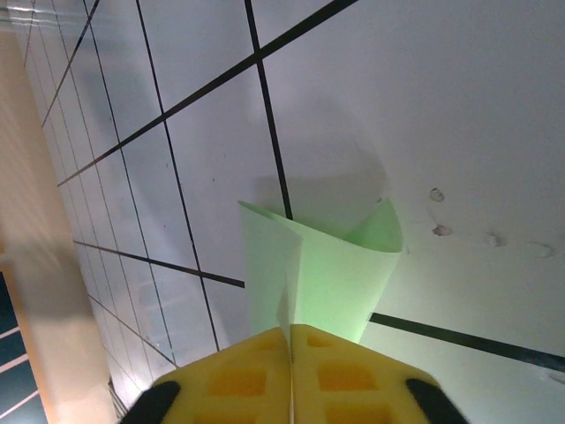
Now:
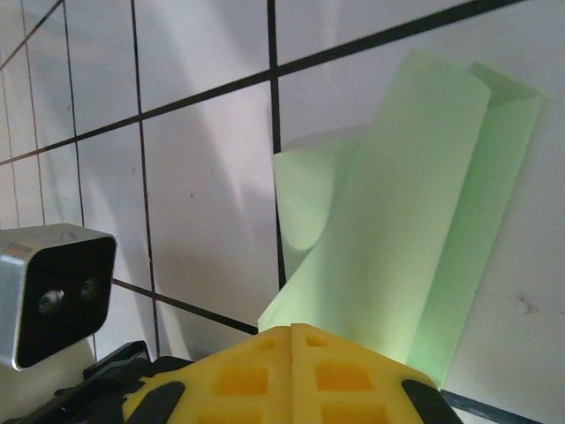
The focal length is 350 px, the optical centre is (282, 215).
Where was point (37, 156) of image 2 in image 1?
[95, 166]
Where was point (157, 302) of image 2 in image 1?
[205, 279]
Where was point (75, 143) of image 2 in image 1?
[120, 149]
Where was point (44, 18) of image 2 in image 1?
[80, 39]
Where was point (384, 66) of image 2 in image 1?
[346, 31]
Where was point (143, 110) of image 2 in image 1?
[164, 110]
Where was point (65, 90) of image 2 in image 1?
[105, 103]
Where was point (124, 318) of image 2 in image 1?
[182, 296]
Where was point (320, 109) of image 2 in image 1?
[300, 82]
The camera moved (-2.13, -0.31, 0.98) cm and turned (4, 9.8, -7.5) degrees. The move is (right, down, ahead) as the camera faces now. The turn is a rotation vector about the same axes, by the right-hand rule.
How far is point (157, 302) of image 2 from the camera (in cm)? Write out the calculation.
Match in image 1: (205, 279)
Lens distortion: small
Without the rotation = (205, 279) rotated by (-4, -9.8, 7.5) degrees = (127, 294)
Shift in x = 127 - 157 = -30 px
Pixels from centre = 127 - 282 = -155 px
Depth = (focal length * move right - pixels from centre * move ahead) / shift = (350 * (-2.13) - (-155) * 0.98) / (-30) = (-745.5 - (-151.9)) / (-30) = -593.6 / (-30) = 19.8 cm
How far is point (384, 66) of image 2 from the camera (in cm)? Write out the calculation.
Match in image 1: (346, 31)
Lens distortion: small
Without the rotation = (346, 31) rotated by (-4, -9.8, 7.5) degrees = (305, 70)
Shift in x = 305 - 384 = -79 px
Pixels from centre = 305 - 282 = 23 px
Depth = (focal length * move right - pixels from centre * move ahead) / shift = (350 * (-2.13) - 23 * 0.98) / (-79) = (-745.5 - 22.54) / (-79) = -768.04 / (-79) = 9.7 cm
